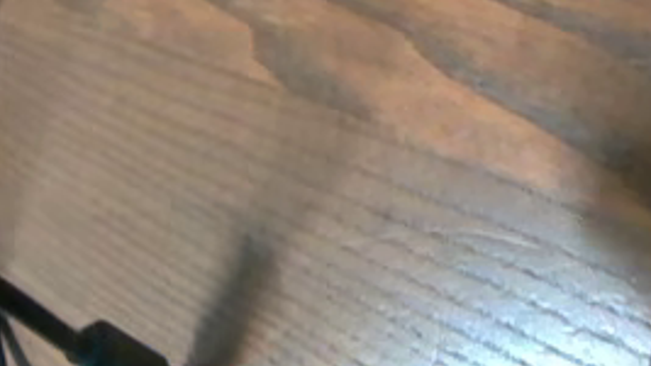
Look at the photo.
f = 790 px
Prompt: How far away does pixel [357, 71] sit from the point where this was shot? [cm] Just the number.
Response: 16.8

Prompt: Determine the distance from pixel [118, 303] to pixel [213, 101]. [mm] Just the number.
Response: 60

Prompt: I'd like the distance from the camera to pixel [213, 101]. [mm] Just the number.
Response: 193

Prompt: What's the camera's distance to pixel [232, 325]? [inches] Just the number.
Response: 7.4

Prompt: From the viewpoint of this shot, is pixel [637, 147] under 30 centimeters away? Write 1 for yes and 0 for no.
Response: 1

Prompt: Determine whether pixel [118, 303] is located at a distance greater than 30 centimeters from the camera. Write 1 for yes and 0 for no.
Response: 0

